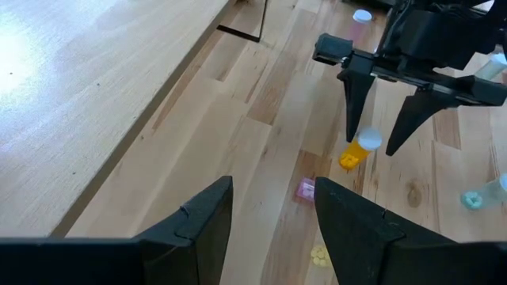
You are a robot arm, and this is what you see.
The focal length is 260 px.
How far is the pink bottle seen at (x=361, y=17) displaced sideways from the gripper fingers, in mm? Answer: Right 156 millimetres.
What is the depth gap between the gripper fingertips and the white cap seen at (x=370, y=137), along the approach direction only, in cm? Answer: 17 centimetres.
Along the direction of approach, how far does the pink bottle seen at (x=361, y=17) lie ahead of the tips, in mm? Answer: 349 millimetres.
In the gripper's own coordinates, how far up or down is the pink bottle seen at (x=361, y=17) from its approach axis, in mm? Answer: Up 108 millimetres.
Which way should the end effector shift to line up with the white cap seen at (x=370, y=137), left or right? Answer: Right.
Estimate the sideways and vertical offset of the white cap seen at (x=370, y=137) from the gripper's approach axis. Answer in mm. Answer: Right 116 millimetres and down 33 millimetres.
